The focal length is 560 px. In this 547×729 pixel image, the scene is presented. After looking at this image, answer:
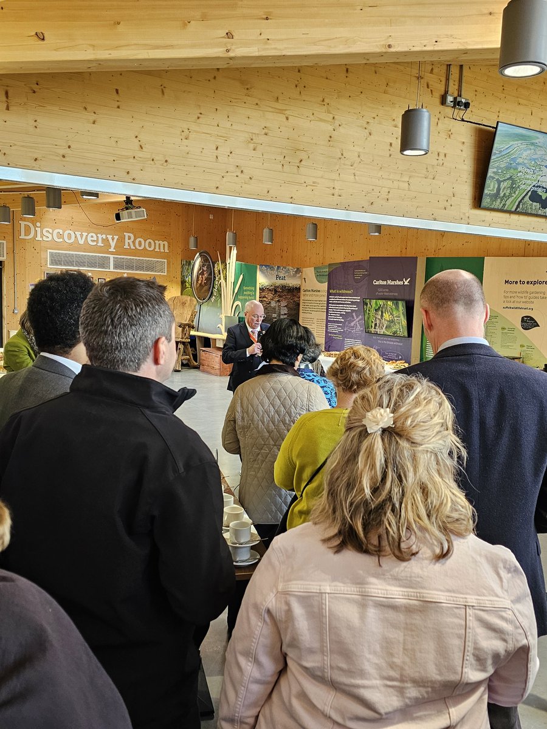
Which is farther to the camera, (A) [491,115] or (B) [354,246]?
(B) [354,246]

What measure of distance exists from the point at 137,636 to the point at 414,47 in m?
3.90

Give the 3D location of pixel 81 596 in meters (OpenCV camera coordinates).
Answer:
(-0.46, 0.56, 1.36)

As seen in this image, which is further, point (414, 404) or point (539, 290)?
point (539, 290)

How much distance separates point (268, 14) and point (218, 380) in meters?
9.70

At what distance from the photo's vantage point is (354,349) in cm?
248

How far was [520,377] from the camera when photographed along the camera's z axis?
1762mm

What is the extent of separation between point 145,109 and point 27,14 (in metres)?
1.05

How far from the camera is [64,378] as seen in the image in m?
2.10

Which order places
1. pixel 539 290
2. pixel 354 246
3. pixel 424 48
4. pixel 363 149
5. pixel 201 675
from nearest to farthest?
pixel 201 675, pixel 424 48, pixel 363 149, pixel 539 290, pixel 354 246

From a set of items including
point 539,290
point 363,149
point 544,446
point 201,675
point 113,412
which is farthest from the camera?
point 539,290

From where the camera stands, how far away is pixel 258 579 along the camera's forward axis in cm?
112

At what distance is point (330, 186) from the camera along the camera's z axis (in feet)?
16.0

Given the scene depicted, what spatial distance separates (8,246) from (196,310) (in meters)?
4.96

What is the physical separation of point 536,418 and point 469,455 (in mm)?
236

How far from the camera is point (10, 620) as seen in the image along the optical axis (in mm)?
665

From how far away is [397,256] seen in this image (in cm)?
1109

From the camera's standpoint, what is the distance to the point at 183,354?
50.0ft

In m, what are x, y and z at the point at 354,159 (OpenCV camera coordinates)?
(0.71, -1.80, 4.95)

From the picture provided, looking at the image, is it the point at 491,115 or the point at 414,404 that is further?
the point at 491,115

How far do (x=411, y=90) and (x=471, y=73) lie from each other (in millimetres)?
860

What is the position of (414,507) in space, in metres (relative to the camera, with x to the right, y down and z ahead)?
(0.26, 0.27, 1.06)

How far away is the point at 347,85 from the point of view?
16.1 feet
